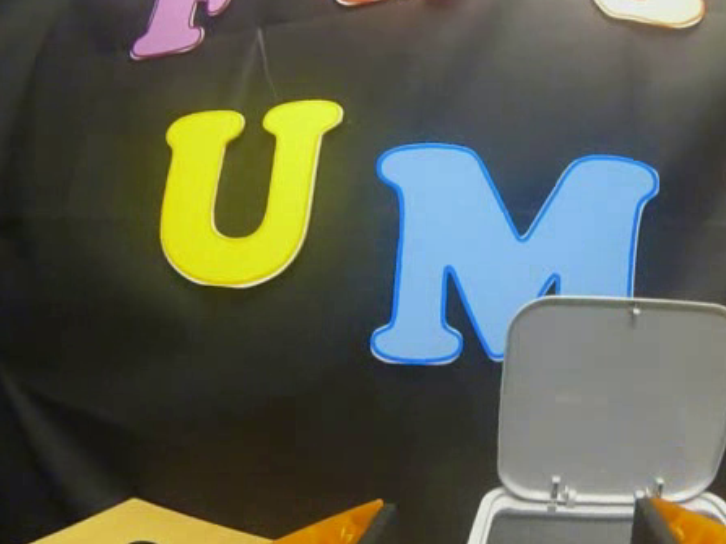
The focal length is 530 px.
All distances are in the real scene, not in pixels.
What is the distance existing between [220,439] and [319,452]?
0.520 feet

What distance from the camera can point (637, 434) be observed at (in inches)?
13.36

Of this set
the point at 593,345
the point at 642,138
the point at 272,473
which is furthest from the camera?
the point at 272,473

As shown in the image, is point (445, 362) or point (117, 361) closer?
point (445, 362)

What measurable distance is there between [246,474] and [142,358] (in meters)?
0.251

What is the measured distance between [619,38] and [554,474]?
623mm

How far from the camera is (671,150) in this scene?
21.34 inches

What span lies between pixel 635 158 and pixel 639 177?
0.031m

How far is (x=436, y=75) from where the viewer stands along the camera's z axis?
642 mm

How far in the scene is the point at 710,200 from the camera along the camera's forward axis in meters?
0.523

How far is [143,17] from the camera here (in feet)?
2.697

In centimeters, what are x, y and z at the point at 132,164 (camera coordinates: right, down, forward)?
(-39.0, -19.3, 77.2)

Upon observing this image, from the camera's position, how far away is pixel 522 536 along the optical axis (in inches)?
14.13

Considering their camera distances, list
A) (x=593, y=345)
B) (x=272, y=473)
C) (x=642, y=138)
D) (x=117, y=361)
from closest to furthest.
(x=593, y=345) → (x=642, y=138) → (x=272, y=473) → (x=117, y=361)

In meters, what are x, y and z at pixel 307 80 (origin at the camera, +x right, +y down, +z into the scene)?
(-0.095, -0.306, 0.696)

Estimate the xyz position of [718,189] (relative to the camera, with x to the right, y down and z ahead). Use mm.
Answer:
(430, -125, 521)

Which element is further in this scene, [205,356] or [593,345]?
[205,356]

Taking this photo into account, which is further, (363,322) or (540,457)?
(363,322)

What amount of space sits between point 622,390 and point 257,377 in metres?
0.483

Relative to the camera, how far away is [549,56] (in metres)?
0.601

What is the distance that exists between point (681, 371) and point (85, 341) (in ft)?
2.807

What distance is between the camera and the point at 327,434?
64.8 cm

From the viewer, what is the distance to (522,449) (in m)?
0.369
